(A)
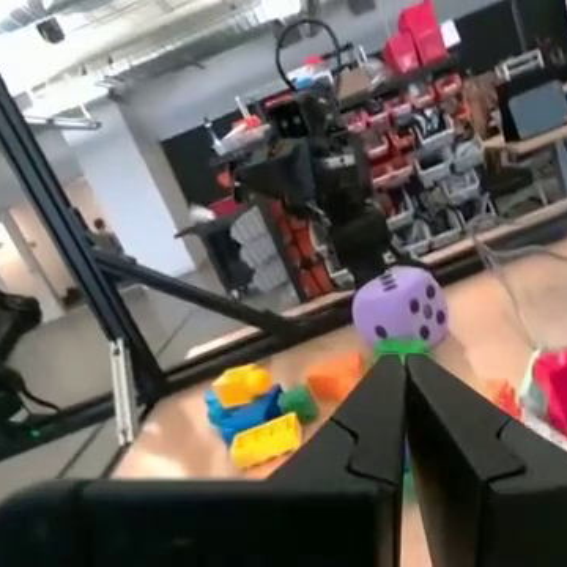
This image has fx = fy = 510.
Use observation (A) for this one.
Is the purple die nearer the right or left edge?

right

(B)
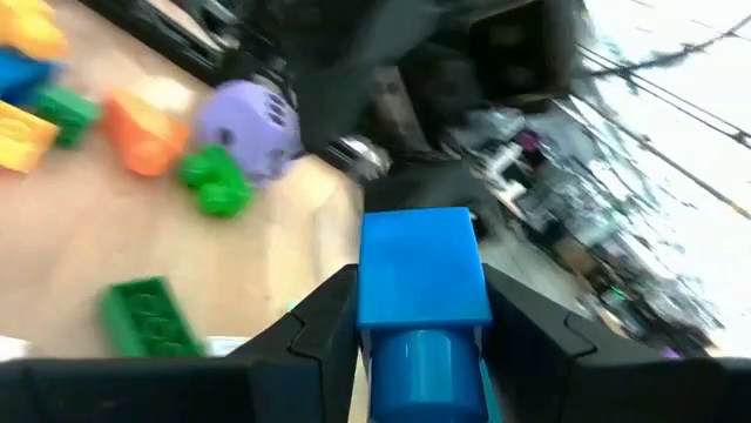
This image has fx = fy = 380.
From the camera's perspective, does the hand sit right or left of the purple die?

right

